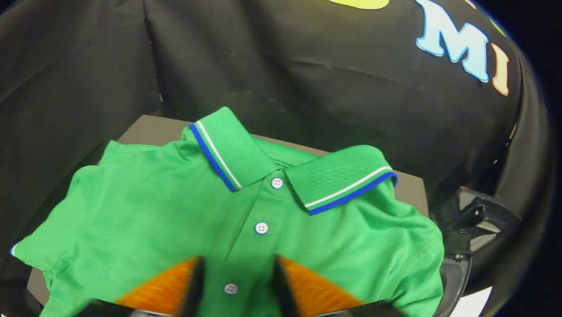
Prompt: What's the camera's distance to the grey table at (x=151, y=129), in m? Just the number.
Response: 0.265

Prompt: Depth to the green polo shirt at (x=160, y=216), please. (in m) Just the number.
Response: 0.158

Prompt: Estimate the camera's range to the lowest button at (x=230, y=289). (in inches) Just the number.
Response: 4.8

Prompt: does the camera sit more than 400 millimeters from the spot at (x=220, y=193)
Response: no

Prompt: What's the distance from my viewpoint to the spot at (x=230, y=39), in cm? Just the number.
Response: 56.7

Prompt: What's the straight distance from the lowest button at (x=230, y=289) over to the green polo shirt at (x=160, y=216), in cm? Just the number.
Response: 9.4

